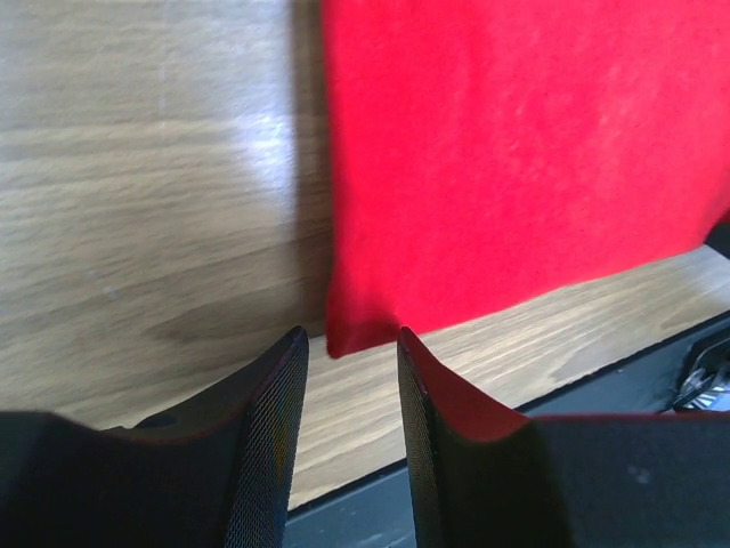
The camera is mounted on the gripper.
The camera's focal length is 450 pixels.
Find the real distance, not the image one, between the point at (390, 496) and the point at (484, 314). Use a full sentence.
Measured in 3D, the distance from the point at (390, 496) to the point at (484, 314) is 11.8 cm.
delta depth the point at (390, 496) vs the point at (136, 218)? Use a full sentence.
Seen from the camera, the point at (390, 496) lies further off than the point at (136, 218) by about 12.7 cm.
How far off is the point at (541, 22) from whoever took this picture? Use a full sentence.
Looking through the camera, the point at (541, 22) is about 13.2 cm away.
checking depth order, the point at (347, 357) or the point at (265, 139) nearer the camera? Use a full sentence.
Of the two, the point at (347, 357) and the point at (265, 139), the one nearest the camera is the point at (265, 139).
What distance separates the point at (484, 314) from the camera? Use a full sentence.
The point at (484, 314) appears at a camera distance of 18.2 cm.
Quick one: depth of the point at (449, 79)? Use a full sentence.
In camera coordinates, the point at (449, 79) has a depth of 12.6 cm.
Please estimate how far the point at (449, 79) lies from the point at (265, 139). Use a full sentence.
The distance from the point at (449, 79) to the point at (265, 139) is 5.5 cm.
